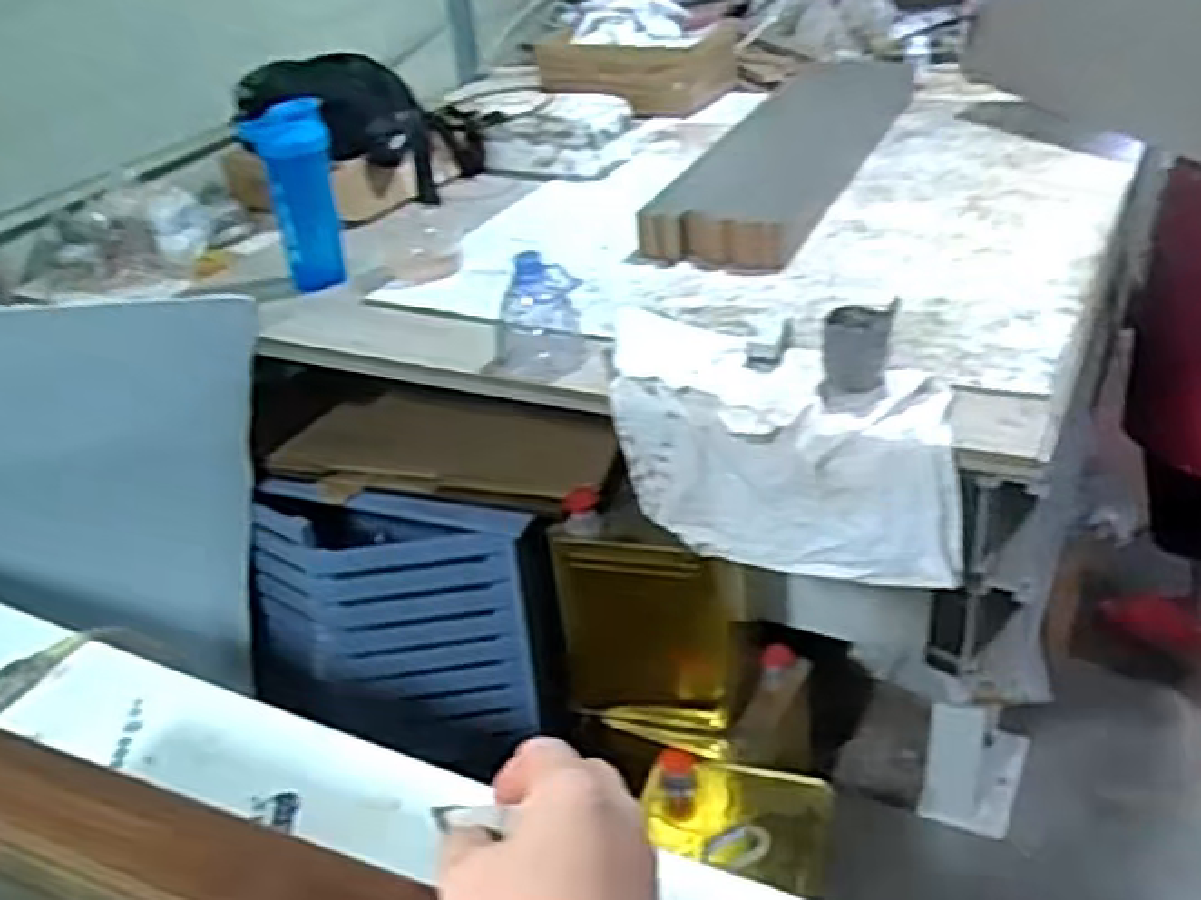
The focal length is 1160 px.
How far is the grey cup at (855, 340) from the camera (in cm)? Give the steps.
Endpoints: (859, 304), (859, 394)
True span: about 8.9 cm
Span in pixels = 394 - 304 = 90 px
Distance = focal length * true span / span in pixels = 1160 * 8.9 / 90 = 114.7 cm
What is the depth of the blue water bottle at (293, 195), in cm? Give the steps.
Endpoints: (272, 105), (332, 287)
True span: about 24.3 cm
Span in pixels = sqrt((332 - 272)^2 + (287 - 105)^2) = 192 px
Distance = focal length * true span / span in pixels = 1160 * 24.3 / 192 = 146.8 cm
